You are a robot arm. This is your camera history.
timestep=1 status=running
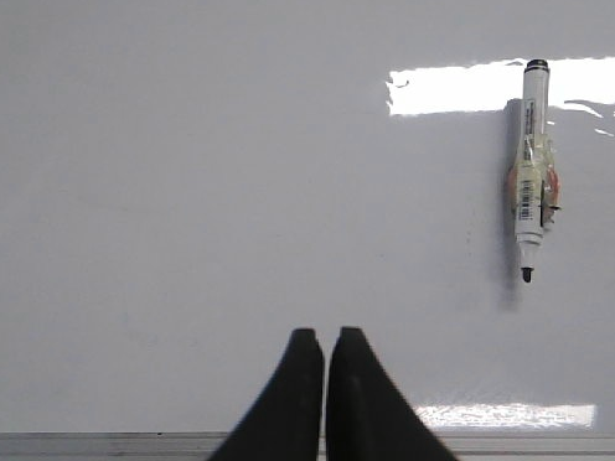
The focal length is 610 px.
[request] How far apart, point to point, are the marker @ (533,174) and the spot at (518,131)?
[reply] Just about 4.6 cm.
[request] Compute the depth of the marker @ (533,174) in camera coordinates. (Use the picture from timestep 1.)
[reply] 34.1 cm, roughly.
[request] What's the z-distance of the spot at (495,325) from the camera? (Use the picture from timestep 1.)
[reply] Maybe 33.8 cm.
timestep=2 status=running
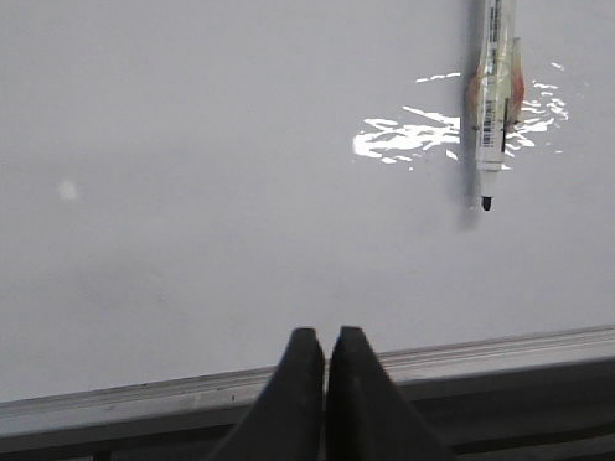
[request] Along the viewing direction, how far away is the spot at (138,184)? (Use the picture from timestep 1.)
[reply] Roughly 37.1 cm.
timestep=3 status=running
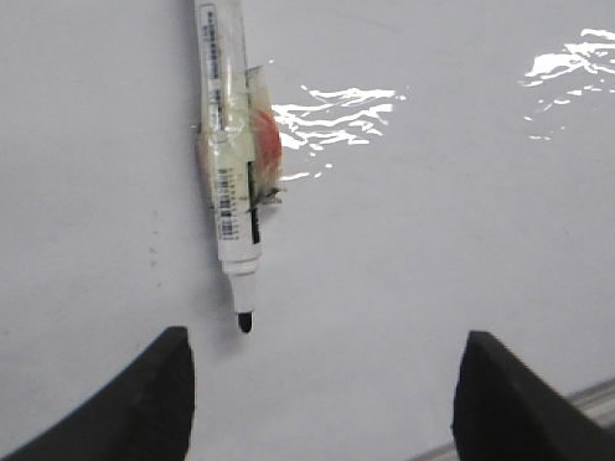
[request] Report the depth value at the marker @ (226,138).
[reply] 20.1 cm.
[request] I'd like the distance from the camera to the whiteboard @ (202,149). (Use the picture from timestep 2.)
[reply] About 32.9 cm.
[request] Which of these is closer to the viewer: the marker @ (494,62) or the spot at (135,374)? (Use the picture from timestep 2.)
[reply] The marker @ (494,62) is nearer the lens.
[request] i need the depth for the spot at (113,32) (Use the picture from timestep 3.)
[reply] Somewhere near 21.1 cm.
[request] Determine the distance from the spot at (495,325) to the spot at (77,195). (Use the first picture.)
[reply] approx 25.3 cm
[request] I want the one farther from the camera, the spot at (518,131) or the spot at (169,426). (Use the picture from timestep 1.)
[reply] The spot at (518,131) is deeper.
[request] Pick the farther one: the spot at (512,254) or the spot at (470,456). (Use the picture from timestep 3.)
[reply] That's the spot at (512,254).
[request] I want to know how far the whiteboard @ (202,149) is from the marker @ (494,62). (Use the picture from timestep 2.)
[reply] Looks like 15.7 cm.
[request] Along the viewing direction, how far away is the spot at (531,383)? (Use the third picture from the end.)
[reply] About 32.7 cm.
